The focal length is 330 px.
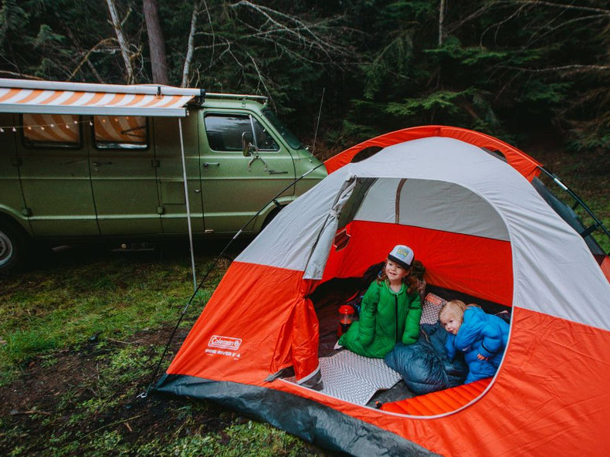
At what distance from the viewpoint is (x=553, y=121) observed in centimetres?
920

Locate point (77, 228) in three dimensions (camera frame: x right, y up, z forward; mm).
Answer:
(-3007, -16, 4346)

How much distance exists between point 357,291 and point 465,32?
9184 mm

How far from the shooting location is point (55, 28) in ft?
27.7

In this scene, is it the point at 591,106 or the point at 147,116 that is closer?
the point at 147,116

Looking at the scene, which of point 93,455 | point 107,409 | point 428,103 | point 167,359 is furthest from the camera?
point 428,103

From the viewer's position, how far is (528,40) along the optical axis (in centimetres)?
891

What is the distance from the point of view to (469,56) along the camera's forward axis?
8.80 m

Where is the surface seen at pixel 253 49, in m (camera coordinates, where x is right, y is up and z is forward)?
(-1.29, 4.42, 8.51)

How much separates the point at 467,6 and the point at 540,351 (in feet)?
33.8

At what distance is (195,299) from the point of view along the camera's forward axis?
3.94 m

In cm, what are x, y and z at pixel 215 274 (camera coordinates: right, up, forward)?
(-128, -67, 474)

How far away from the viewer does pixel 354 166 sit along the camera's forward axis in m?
2.71

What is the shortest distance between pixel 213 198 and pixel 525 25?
9.43 meters

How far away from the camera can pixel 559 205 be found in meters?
2.33

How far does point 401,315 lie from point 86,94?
4.20 m

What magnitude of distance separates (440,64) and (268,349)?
920 cm

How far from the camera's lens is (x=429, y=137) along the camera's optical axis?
306cm

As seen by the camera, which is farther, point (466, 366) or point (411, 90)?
point (411, 90)

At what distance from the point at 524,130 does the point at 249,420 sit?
1372 centimetres

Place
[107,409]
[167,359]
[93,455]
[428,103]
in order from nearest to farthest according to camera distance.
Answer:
1. [93,455]
2. [107,409]
3. [167,359]
4. [428,103]

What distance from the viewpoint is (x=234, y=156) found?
15.5ft

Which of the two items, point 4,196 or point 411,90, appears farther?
point 411,90
